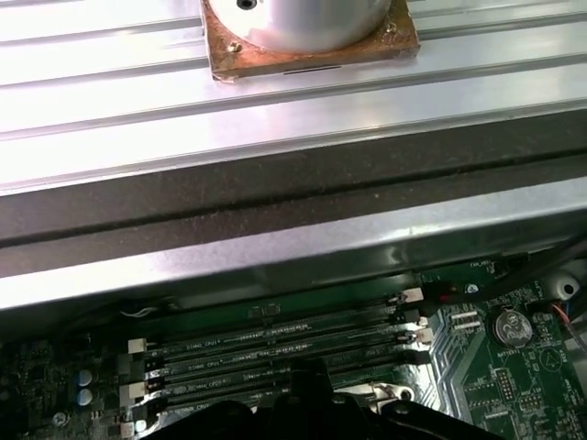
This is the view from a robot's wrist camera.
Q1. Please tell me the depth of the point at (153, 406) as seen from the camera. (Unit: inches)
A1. 6.9 in.

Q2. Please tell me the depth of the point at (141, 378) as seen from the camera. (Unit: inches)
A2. 6.8 in.

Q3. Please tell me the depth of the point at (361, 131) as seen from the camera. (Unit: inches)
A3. 10.3 in.

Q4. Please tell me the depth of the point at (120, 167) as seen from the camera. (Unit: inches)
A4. 9.7 in.

